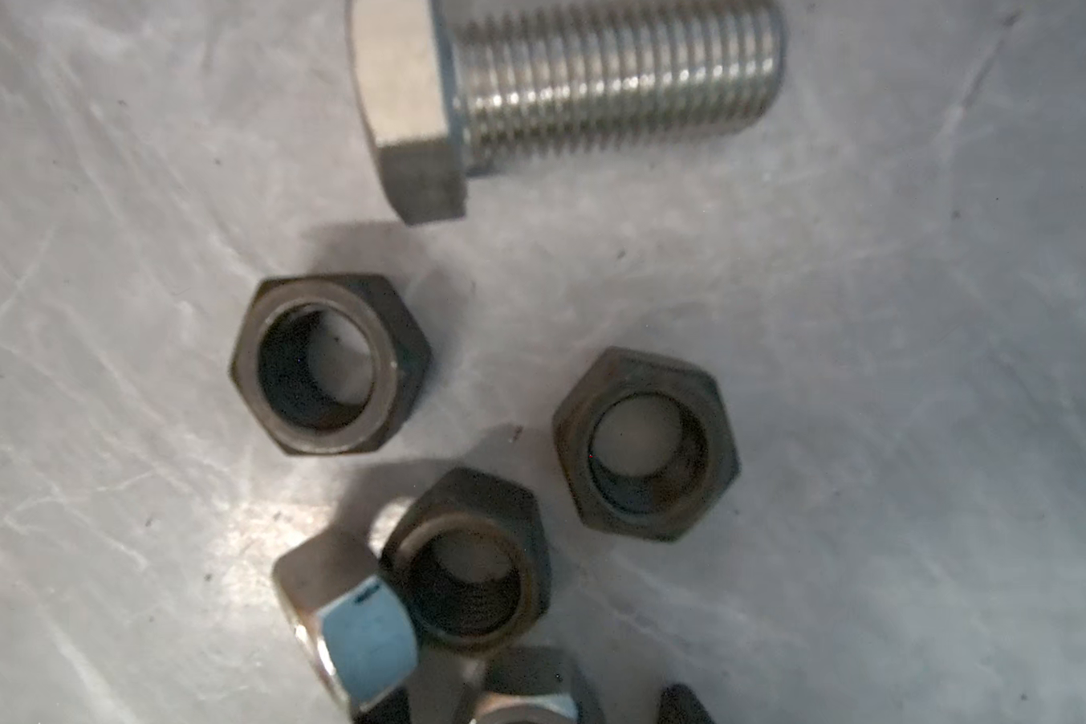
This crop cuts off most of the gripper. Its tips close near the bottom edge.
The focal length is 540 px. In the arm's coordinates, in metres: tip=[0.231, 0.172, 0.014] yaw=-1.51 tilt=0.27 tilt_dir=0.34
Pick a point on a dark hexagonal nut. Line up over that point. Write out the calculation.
Dark hexagonal nut: pixel (655, 506)
Going straight down, the gripper lands at: (528, 703)
Error right in the picture ~ 0.019 m
Error up in the picture ~ 0.039 m
Picture right, in the arm's axes = (cos(yaw), sin(yaw)) = (cos(-1.51), sin(-1.51)) = (0.061, -0.998)
Picture up, in the arm's axes = (-sin(yaw), cos(yaw)) = (0.998, 0.061)
Move = error right * picture right + error up * picture up = 0.019 * (0.061, -0.998) + 0.039 * (0.998, 0.061) = (0.040, -0.017) m
Target = tip + move = (0.231, 0.172) + (0.040, -0.017) = (0.271, 0.155) m
Length of the move = sqrt(0.040**2 + (-0.017)**2) = 0.043 m
Already lined up (within 0.02 m)? 0.043 >= 0.02, so no
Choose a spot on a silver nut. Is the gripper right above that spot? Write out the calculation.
Silver nut: pixel (344, 609)
Going straight down, the gripper lands at: (528, 703)
Error right in the picture ~ -0.024 m
Error up in the picture ~ 0.028 m
Picture right, in the arm's axes = (cos(yaw), sin(yaw)) = (cos(-1.51), sin(-1.51)) = (0.061, -0.998)
Picture up, in the arm's axes = (-sin(yaw), cos(yaw)) = (0.998, 0.061)
Move = error right * picture right + error up * picture up = -0.024 * (0.061, -0.998) + 0.028 * (0.998, 0.061) = (0.026, 0.026) m
Target = tip + move = (0.231, 0.172) + (0.026, 0.026) = (0.257, 0.198) m
Length of the move = sqrt(0.026**2 + 0.026**2) = 0.037 m
Lined up (within 0.02 m)? 0.037 >= 0.02, so no
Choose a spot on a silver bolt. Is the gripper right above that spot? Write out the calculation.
Silver bolt: pixel (607, 74)
Going straight down, the gripper lands at: (528, 703)
Error right in the picture ~ 0.011 m
Error up in the picture ~ 0.091 m
Picture right, in the arm's axes = (cos(yaw), sin(yaw)) = (cos(-1.51), sin(-1.51)) = (0.061, -0.998)
Picture up, in the arm's axes = (-sin(yaw), cos(yaw)) = (0.998, 0.061)
Move = error right * picture right + error up * picture up = 0.011 * (0.061, -0.998) + 0.091 * (0.998, 0.061) = (0.091, -0.005) m
Target = tip + move = (0.231, 0.172) + (0.091, -0.005) = (0.322, 0.167) m
Length of the move = sqrt(0.091**2 + (-0.005)**2) = 0.091 m
Lined up (within 0.02 m)? 0.091 >= 0.02, so no
